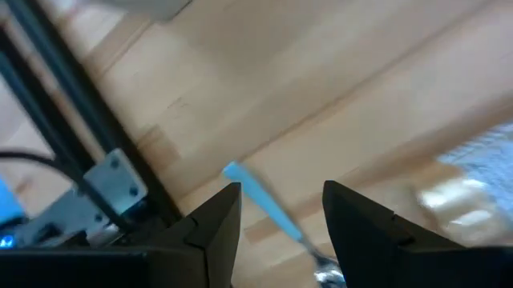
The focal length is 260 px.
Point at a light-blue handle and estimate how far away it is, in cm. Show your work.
Position in the image: (236, 172)
Endpoints: (227, 165), (302, 234)
Size in pixels = sqrt((302 - 227)^2 + (234 - 165)^2) = 102 px
Real size ≈ 8.9 cm
Depth = focal length * real size / size in pixels = 260 * 8.9 / 102 = 22.7 cm
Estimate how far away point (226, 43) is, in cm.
21.1
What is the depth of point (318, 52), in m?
0.196
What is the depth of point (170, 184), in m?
0.254
